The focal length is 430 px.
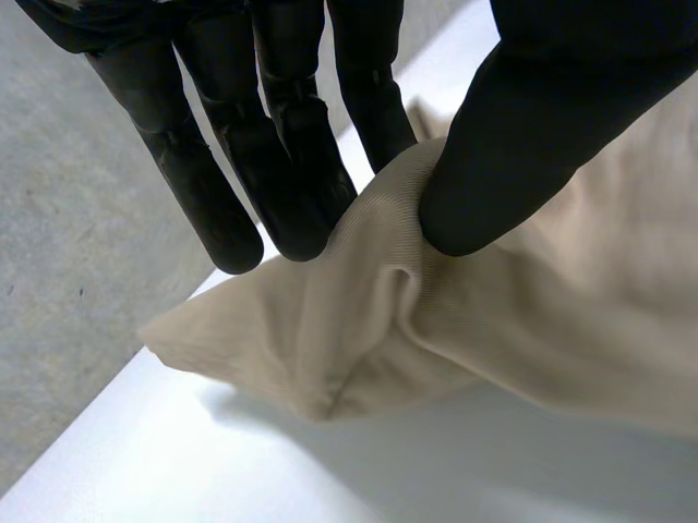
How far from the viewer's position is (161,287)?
55.7cm

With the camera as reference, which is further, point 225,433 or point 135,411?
point 135,411

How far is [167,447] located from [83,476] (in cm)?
12.1

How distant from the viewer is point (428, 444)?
20.9cm

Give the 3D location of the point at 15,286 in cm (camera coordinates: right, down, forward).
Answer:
(-36.9, 2.3, 46.8)

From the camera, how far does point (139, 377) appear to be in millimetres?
480

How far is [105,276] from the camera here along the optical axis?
518mm

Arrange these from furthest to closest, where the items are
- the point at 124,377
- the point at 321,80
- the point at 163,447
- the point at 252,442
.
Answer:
the point at 321,80
the point at 124,377
the point at 163,447
the point at 252,442

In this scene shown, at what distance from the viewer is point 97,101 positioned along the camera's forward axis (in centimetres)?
49.5

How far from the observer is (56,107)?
0.473m

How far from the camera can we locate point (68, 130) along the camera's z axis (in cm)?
48.2

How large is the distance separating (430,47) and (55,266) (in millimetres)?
682

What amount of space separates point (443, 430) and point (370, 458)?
4.1 centimetres

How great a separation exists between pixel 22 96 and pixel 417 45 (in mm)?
605

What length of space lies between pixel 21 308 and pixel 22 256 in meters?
0.059

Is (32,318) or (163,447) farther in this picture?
(32,318)

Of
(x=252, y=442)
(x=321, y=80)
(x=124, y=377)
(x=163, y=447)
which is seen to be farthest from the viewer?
(x=321, y=80)

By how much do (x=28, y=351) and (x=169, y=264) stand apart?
0.180 metres

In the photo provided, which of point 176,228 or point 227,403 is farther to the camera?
point 176,228

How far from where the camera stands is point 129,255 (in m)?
0.531

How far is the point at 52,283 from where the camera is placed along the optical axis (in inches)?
19.18

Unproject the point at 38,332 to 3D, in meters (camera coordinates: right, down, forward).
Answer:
(-0.356, 0.077, 0.484)

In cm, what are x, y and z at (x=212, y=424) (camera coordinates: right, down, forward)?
(-10.4, 12.0, 32.2)
